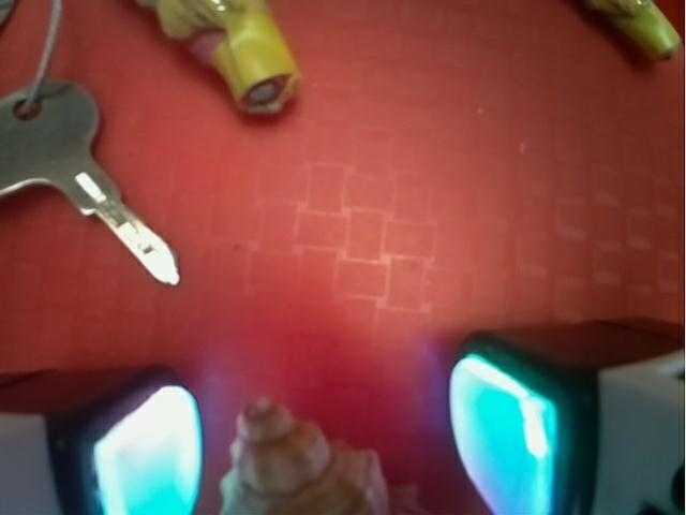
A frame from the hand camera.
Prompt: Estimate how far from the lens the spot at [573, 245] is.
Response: The spot at [573, 245] appears at a camera distance of 3.1 in.

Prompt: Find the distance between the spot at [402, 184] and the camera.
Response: The spot at [402, 184] has a depth from the camera of 3.1 in.

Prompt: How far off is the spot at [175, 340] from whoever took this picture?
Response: The range from the camera to the spot at [175, 340] is 2.8 in.

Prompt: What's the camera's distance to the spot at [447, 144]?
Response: Along the camera's viewing axis, the spot at [447, 144] is 3.2 in out.

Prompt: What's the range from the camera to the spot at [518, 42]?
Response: Judging by eye, the spot at [518, 42] is 3.4 in from the camera.

